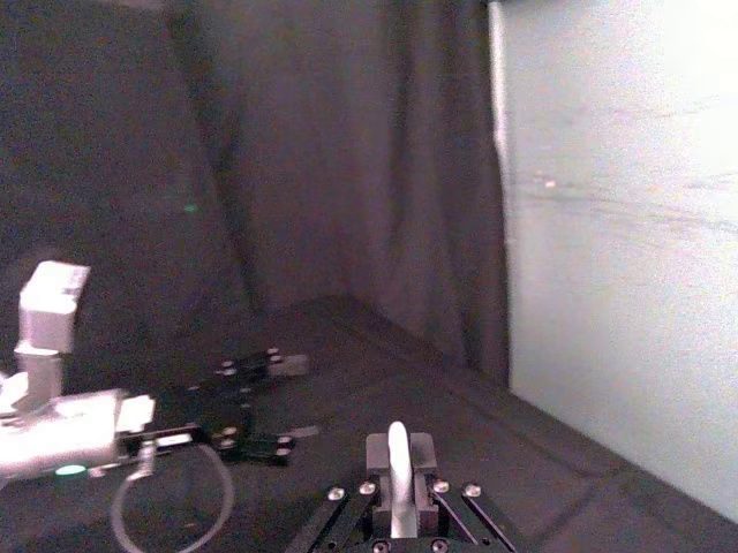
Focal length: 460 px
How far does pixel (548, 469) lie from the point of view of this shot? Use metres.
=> 0.415 metres.
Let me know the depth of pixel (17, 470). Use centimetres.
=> 32.1 centimetres.
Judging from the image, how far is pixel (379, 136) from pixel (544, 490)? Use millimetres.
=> 604 millimetres.
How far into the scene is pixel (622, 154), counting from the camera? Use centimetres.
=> 64.1 centimetres.
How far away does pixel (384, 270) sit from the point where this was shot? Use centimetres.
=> 88.2 centimetres.
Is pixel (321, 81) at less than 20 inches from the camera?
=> No.
